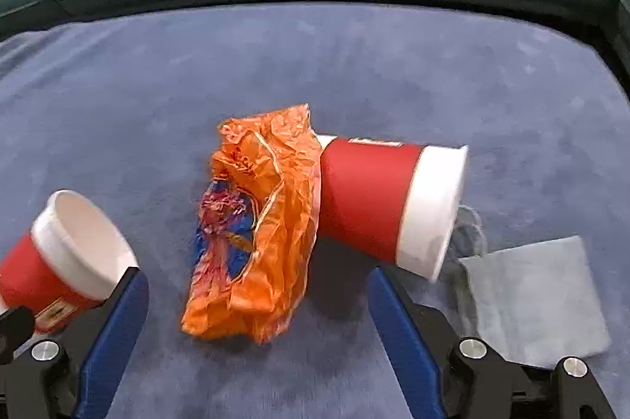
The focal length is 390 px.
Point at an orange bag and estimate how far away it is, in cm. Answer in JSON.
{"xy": [260, 203], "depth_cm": 17.8}
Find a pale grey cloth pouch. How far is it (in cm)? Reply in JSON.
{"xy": [528, 301], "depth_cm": 16.8}
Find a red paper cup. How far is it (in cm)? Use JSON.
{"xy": [387, 198], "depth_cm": 16.3}
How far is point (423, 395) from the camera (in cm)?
7.3
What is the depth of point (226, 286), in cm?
19.2
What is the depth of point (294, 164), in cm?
18.2
